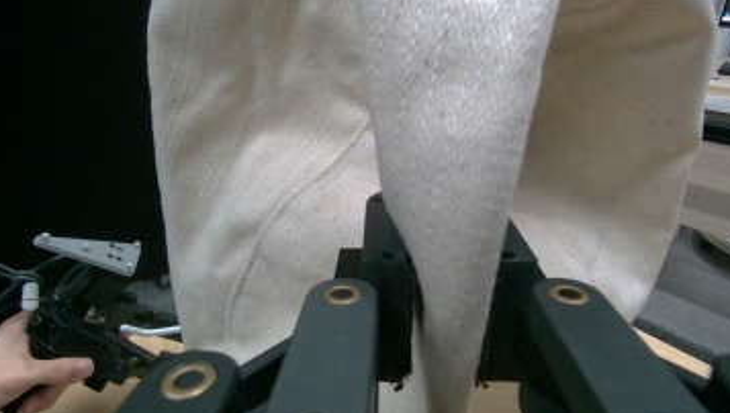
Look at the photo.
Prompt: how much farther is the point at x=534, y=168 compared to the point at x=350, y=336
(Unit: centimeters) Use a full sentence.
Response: Along the optical axis, the point at x=534, y=168 is offset behind the point at x=350, y=336 by 11.6 centimetres.

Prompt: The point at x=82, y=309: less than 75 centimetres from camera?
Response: Yes

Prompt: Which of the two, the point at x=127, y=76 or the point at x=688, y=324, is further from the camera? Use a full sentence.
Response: Of the point at x=127, y=76 and the point at x=688, y=324, the more distant from the viewpoint is the point at x=688, y=324.

